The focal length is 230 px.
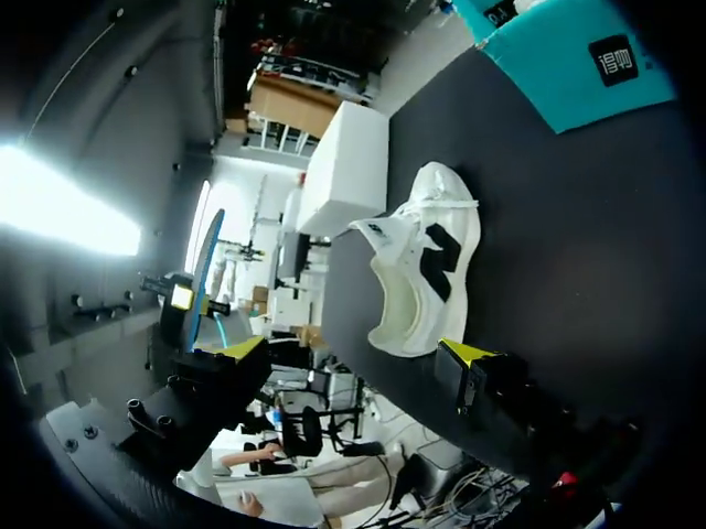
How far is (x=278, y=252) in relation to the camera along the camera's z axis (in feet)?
8.810

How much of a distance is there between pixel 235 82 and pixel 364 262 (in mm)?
5001

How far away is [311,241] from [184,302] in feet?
5.707

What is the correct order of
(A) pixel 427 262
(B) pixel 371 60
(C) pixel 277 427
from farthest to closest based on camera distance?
(B) pixel 371 60 > (C) pixel 277 427 > (A) pixel 427 262

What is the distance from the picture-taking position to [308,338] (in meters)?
2.922

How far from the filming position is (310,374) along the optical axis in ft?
6.240

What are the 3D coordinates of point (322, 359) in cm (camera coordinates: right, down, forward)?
(-34.6, 107.5, 234.1)

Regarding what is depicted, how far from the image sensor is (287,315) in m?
3.715

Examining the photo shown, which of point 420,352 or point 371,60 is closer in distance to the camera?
point 420,352

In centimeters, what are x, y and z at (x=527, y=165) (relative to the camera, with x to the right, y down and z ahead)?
(21.6, -11.7, 21.5)

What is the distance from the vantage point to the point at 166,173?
3010 mm

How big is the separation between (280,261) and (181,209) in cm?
322.8

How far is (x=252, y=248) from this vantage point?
168.4 centimetres

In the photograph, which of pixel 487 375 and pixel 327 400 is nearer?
pixel 487 375

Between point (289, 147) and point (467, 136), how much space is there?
5.026 m

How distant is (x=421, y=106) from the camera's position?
0.439 m

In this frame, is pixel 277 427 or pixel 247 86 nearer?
pixel 277 427

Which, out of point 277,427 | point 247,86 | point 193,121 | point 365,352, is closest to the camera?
point 365,352

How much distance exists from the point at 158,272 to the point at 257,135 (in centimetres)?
360.2

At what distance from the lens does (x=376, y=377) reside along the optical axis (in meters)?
0.459

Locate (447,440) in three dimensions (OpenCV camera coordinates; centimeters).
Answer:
(13.8, 27.0, 25.1)

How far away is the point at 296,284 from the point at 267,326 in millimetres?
1294

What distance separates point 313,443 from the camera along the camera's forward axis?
5.721 ft
